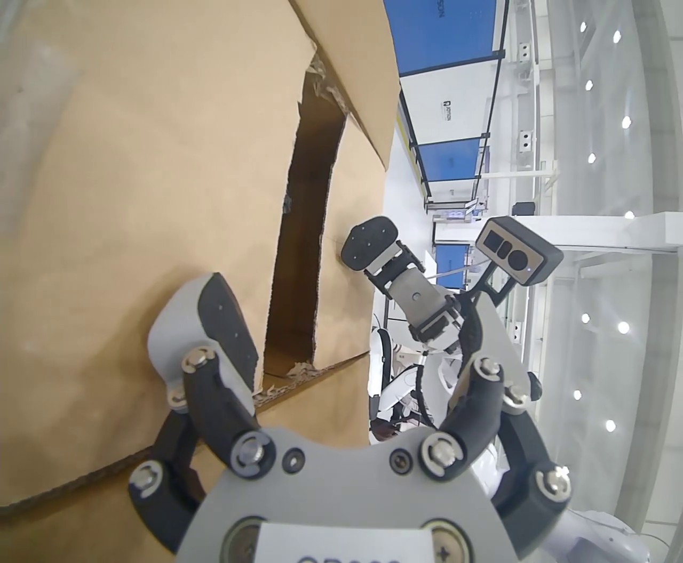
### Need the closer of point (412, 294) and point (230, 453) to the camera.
Point (230, 453)

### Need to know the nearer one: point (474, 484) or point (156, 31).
Point (474, 484)

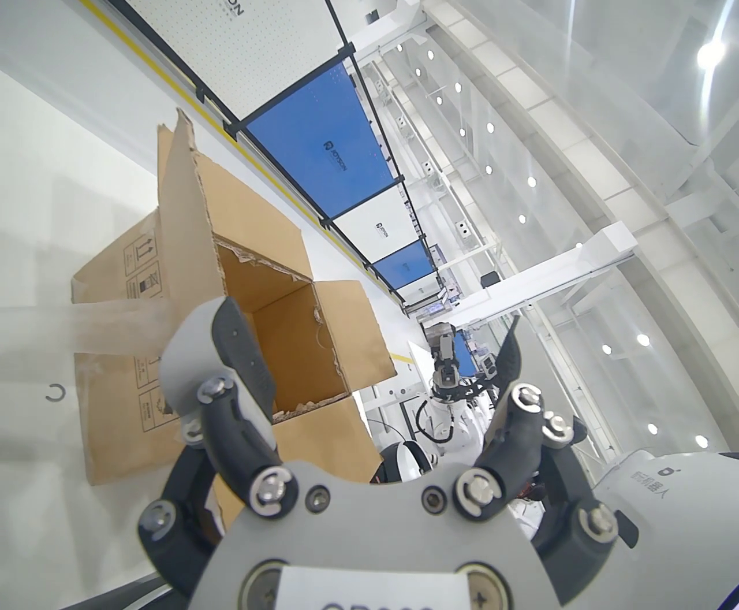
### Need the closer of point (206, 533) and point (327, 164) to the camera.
Point (206, 533)

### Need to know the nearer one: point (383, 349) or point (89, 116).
Point (383, 349)

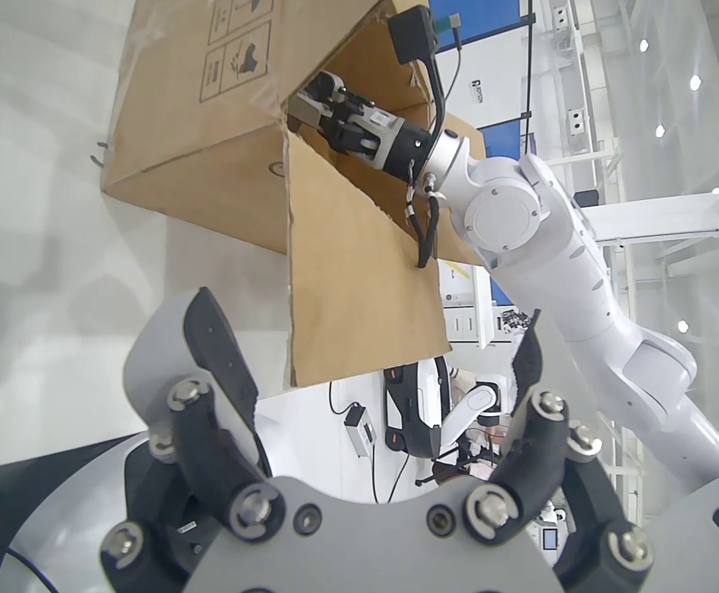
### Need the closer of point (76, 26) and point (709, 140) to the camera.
Point (76, 26)

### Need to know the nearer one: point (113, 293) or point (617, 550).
Point (617, 550)

